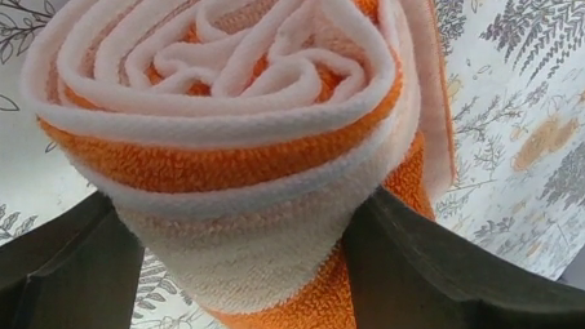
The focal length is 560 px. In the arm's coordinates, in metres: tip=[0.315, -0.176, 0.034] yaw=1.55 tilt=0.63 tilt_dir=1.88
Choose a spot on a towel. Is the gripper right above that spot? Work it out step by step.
Towel: at (236, 92)
Spot straight below the gripper: (243, 176)
Error right in the image ≈ -0.010 m
Error up in the image ≈ 0.042 m
Image right, in the arm's axes = (cos(yaw), sin(yaw)) = (cos(1.55), sin(1.55)) = (0.021, 1.000)
Image up, in the arm's axes = (-sin(yaw), cos(yaw)) = (-1.000, 0.021)
Move = error right × image right + error up × image up = -0.010 × (0.021, 1.000) + 0.042 × (-1.000, 0.021) = (-0.042, -0.009) m
New position = tip + move = (0.315, -0.176) + (-0.042, -0.009) = (0.273, -0.185) m
Distance to move = √((-0.042)² + (-0.009)²) = 0.043 m
Lined up (within 0.02 m)? 0.043 ≥ 0.02, so no
